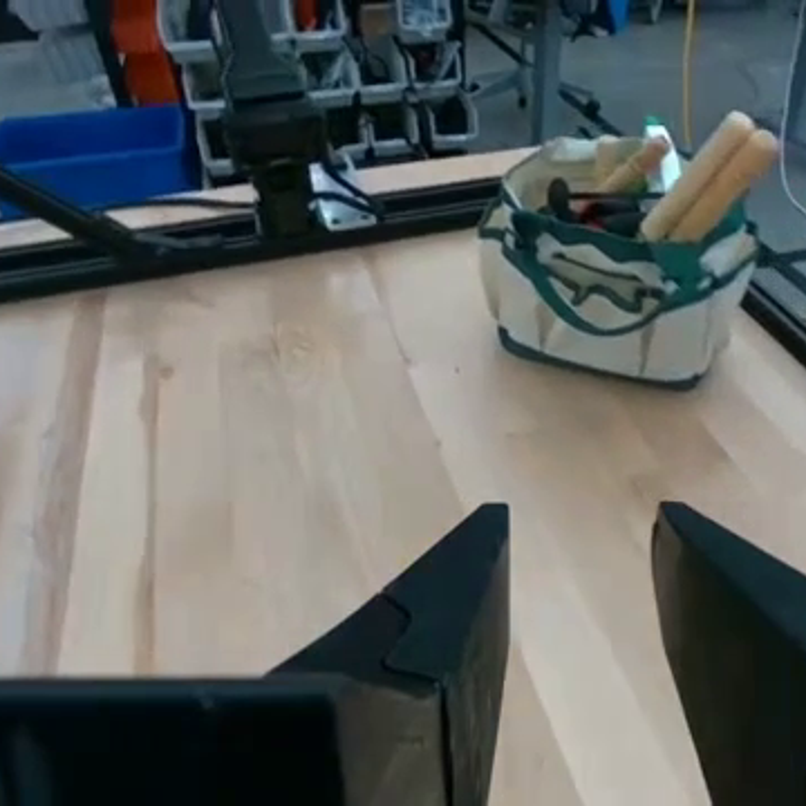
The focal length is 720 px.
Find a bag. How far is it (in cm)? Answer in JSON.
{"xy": [610, 303], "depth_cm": 48.3}
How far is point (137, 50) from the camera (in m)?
2.33
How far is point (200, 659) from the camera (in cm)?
37.9
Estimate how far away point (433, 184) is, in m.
0.83
